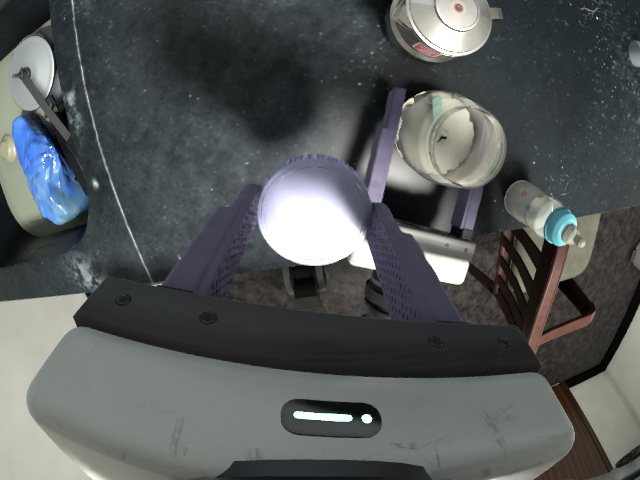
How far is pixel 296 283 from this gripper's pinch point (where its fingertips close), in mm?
649

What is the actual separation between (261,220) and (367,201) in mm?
69

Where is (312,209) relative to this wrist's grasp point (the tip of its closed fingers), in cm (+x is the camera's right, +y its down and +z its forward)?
(-0.1, 0.1, -1.1)

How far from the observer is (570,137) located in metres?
0.316

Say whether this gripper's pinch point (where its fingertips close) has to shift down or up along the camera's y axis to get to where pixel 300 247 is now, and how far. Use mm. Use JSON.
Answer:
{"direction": "down", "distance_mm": 26}

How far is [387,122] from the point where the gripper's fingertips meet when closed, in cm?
13.1

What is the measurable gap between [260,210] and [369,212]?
70 millimetres

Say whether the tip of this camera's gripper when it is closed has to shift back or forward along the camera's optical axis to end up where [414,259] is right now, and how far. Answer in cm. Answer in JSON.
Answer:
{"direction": "back", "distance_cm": 6.9}

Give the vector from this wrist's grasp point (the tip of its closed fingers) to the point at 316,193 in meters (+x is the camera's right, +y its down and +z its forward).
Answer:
(0.001, -0.008, -0.016)

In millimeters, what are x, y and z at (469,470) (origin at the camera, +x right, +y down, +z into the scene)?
(29, 44, 43)

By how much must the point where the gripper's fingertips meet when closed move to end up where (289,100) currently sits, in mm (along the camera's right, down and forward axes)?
(-29, -129, 101)

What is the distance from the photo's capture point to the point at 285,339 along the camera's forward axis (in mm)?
69

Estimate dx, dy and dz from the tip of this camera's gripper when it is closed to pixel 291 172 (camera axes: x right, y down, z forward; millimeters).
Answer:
(-14, -20, -23)

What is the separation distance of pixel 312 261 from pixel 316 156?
0.071m

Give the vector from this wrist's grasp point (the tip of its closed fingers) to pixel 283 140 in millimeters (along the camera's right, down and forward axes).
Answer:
(-36, -89, 121)

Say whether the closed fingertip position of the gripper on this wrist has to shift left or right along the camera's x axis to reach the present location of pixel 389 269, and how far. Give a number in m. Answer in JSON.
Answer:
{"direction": "right", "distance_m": 0.038}

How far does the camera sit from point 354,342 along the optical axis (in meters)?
0.072

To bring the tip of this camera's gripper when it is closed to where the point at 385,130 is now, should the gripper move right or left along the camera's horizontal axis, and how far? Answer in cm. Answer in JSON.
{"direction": "right", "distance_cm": 6.5}

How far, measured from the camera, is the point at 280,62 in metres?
0.289

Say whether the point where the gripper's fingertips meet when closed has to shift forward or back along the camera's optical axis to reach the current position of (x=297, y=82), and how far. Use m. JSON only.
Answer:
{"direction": "forward", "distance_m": 0.092}
